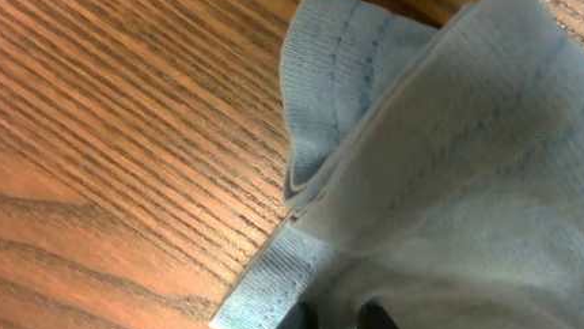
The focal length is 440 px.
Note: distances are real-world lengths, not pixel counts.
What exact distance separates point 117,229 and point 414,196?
2.86 inches

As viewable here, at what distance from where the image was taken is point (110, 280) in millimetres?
114

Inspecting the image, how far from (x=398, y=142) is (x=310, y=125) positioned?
1.7cm

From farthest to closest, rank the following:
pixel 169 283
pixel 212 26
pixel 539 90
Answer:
pixel 169 283, pixel 212 26, pixel 539 90

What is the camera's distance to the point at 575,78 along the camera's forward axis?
0.061m

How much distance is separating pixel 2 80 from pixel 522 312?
119mm

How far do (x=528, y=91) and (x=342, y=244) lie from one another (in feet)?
0.132

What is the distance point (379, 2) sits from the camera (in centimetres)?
7.7

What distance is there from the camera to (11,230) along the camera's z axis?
11.9 cm

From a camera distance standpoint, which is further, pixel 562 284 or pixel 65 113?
pixel 65 113

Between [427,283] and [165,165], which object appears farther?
[165,165]

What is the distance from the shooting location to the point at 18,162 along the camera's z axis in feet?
0.365

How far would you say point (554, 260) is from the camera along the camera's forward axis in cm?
6.7

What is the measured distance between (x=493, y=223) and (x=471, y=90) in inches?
0.87

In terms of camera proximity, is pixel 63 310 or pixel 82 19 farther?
pixel 63 310

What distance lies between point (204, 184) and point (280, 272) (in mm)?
25

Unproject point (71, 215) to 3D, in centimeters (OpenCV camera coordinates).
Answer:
(-5.3, 1.2, 11.2)

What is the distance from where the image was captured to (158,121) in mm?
97

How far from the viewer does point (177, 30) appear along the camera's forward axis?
0.294 ft

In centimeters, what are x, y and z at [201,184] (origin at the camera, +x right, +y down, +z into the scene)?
(-1.9, 0.4, 9.9)

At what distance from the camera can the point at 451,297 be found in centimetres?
7.8

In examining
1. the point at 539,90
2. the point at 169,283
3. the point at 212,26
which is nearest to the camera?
the point at 539,90

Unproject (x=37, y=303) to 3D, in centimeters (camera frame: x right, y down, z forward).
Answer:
(-6.8, 3.7, 12.4)
